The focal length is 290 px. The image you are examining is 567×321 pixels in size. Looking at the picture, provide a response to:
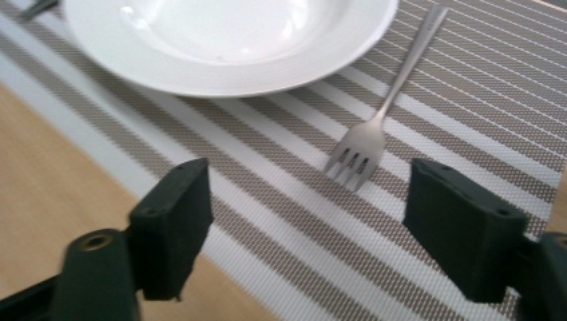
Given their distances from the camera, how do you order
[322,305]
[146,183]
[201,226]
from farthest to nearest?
[146,183] → [322,305] → [201,226]

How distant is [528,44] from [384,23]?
12.7 centimetres

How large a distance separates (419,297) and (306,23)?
0.594 ft

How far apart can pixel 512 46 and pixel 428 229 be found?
20.1cm

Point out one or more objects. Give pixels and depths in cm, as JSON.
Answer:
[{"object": "fork", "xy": [375, 127], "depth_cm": 17.2}]

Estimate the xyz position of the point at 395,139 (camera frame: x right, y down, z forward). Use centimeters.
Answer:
(6.6, -1.2, 17.2)

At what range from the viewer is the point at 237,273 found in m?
0.14

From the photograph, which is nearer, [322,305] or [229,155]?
[322,305]

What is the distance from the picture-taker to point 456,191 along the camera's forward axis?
0.07 meters

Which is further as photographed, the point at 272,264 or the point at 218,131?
the point at 218,131

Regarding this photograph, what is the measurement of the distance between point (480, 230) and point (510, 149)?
0.14 m

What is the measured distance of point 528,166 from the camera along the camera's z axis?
16.4 centimetres

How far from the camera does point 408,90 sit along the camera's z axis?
0.19 metres

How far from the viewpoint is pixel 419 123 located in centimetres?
17.7

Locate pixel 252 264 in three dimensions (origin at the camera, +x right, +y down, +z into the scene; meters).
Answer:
(-0.015, 0.050, 0.139)

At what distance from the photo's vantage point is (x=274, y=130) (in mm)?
174

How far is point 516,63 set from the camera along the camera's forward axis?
0.20 m

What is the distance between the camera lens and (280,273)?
13.7 centimetres
